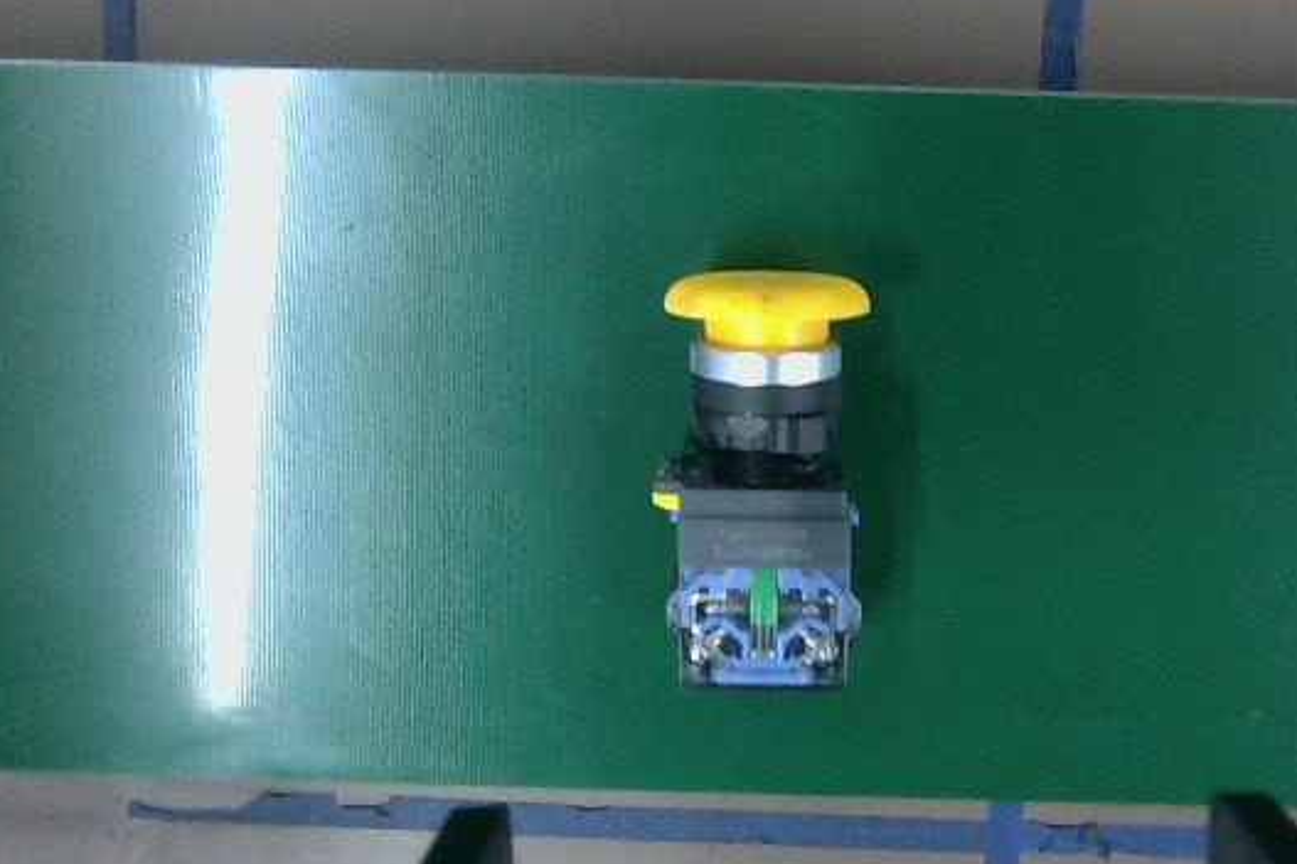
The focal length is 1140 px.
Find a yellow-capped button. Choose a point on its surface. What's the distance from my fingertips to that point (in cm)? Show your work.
Where the fingertips would meet: at (852, 825), depth ≈ 16.0 cm
Yellow-capped button: at (749, 311), depth ≈ 21.4 cm
Ahead = object depth - fingertip depth = 21.4 - 16.0 = 5.4 cm
Right of the fingertips ≈ -1.5 cm
Down from the fingertips ≈ -7.7 cm
Distance = sqrt(ahead^2 + right^2 + down^2) = sqrt(5.4^2 + (-1.5)^2 + (-7.7)^2) = 9.5 cm
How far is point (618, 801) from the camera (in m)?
0.327
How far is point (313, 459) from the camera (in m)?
0.241
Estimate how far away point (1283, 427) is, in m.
0.239
